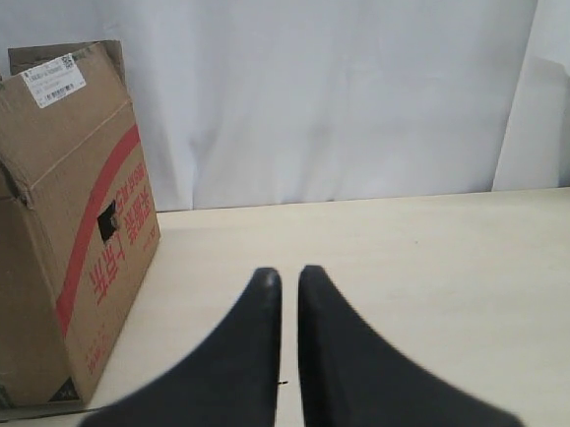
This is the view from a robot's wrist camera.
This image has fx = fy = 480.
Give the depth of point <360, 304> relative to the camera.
About 488 mm.

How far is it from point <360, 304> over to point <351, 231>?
About 156 mm.

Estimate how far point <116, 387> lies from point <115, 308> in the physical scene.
About 74 mm.

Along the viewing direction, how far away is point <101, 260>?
About 411 mm.

